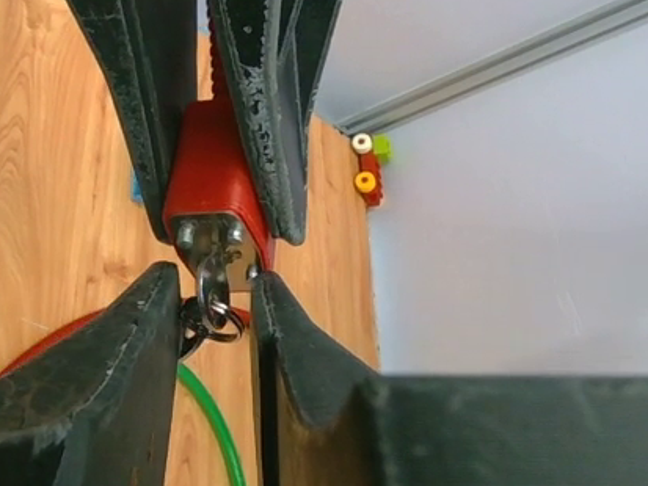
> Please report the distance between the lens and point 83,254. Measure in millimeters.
Estimated at 538 mm.
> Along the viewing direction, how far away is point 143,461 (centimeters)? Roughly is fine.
I'd estimate 10 cm.
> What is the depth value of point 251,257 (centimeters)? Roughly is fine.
Roughly 14 cm from the viewpoint.
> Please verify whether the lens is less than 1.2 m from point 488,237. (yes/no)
Yes
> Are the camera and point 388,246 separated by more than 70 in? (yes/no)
No
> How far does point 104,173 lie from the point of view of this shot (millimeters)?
582 mm or so.
